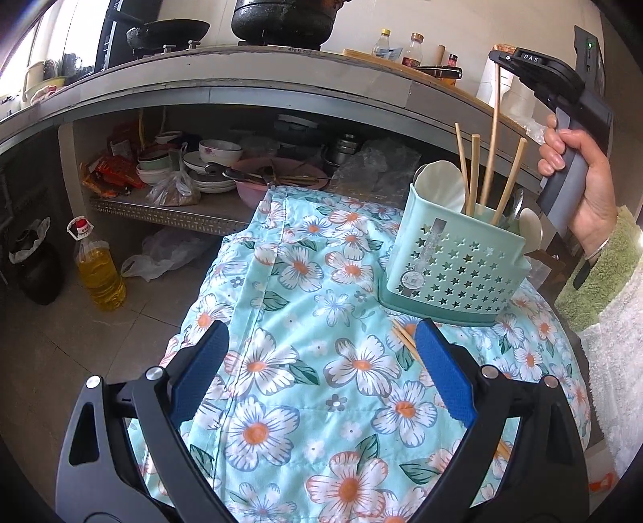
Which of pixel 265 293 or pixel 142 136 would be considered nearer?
pixel 265 293

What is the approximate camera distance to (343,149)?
2.706 ft

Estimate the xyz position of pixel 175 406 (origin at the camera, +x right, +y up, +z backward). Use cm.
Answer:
(-4.8, -4.9, -5.9)

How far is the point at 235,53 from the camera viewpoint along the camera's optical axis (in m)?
0.301

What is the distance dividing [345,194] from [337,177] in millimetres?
50

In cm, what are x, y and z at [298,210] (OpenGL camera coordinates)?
(-4.2, 7.8, -41.6)

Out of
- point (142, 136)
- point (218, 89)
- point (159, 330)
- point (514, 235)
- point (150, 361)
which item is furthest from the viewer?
point (142, 136)

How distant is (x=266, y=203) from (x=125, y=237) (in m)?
0.818

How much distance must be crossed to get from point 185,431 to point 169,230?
3.330ft

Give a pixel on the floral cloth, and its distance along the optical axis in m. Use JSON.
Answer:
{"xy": [306, 362], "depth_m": 0.211}

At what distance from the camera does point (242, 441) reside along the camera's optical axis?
0.141m

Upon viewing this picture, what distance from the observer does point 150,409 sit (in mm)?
49

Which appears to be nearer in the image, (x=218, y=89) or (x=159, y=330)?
(x=218, y=89)

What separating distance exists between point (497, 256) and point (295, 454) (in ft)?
0.883

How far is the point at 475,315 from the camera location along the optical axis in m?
0.273

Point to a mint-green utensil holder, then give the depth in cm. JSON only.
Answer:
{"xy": [454, 262], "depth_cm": 23.6}

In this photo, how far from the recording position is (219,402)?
167 millimetres

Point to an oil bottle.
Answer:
(99, 270)

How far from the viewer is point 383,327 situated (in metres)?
0.259

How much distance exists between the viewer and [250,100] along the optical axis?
1.292ft

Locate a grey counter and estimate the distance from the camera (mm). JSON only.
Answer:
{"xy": [241, 85], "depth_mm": 339}
